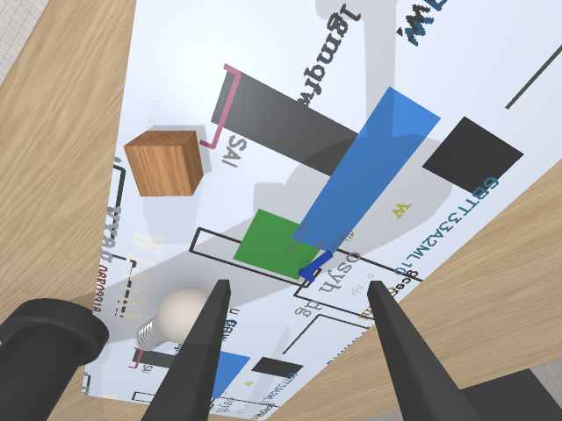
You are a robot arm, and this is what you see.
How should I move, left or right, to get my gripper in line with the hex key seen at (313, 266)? Pretty sure it's right.
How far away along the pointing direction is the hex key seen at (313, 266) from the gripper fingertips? Close to 6.3 cm.
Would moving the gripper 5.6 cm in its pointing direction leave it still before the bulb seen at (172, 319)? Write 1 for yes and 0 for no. 0
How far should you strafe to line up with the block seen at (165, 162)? About 7.4 cm to the left.
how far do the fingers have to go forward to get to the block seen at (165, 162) 3.5 cm or so.
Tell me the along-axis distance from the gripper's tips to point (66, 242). Something like 6.4 cm.
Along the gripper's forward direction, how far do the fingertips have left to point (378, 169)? 7.1 cm from the fingertips.
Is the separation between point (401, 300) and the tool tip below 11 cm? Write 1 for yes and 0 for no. 0
